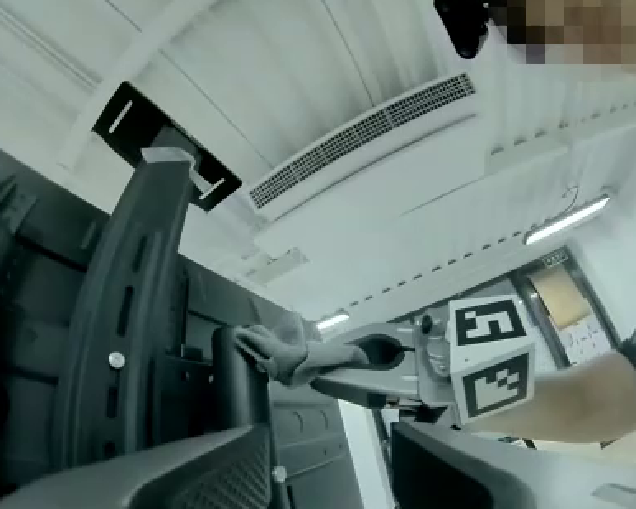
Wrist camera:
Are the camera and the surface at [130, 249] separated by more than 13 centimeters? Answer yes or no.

yes

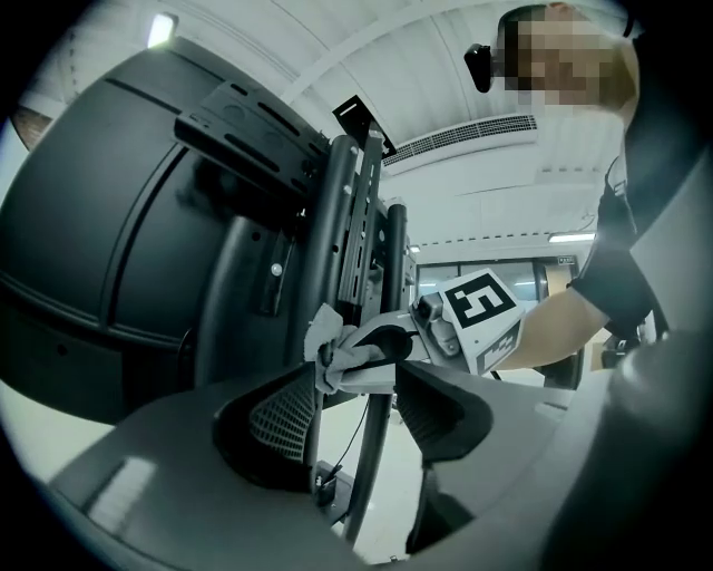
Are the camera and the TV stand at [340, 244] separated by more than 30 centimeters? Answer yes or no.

no

